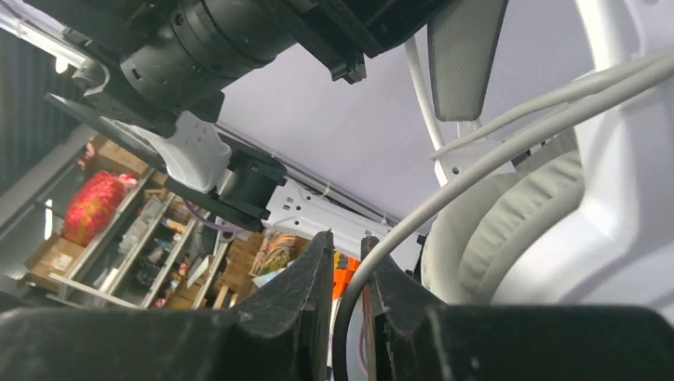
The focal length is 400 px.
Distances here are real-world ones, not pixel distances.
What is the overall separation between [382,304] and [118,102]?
0.797 feet

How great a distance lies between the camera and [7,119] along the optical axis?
346.4 cm

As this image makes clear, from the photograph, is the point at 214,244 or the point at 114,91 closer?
the point at 114,91

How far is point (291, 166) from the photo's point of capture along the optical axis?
2.794ft

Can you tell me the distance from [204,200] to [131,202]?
152.49 inches

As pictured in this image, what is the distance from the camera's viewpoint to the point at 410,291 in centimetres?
8.9

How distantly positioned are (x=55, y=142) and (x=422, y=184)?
4.421 metres

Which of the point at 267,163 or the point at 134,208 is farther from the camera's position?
the point at 134,208

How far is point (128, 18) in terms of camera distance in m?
0.212

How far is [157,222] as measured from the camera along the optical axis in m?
3.895

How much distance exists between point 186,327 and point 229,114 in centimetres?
79.6

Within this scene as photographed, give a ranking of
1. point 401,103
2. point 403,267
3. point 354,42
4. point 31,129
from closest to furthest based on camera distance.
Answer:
point 354,42 → point 403,267 → point 401,103 → point 31,129

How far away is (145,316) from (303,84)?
0.710 meters

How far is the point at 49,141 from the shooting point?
400.2 cm

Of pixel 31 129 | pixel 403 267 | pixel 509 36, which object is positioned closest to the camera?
pixel 403 267

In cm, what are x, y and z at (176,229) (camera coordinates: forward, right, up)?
(395.4, -155.0, -38.4)

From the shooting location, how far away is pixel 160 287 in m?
3.608

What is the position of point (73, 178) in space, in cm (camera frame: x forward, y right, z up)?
(401.4, -257.5, 11.3)

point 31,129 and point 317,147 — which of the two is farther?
point 31,129

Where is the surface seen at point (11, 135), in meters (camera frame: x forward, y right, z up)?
(3.566, -2.806, 0.478)

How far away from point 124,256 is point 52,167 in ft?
4.000

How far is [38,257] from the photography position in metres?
3.435

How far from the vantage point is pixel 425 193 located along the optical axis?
853 millimetres
